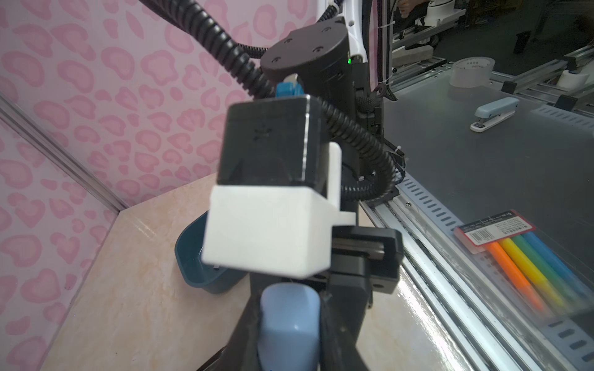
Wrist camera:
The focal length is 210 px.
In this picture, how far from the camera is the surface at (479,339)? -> 264mm
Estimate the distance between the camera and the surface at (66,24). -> 478mm
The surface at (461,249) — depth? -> 337mm
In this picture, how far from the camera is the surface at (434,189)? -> 428mm
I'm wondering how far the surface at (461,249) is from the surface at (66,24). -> 922mm
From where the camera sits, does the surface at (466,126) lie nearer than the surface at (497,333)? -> no
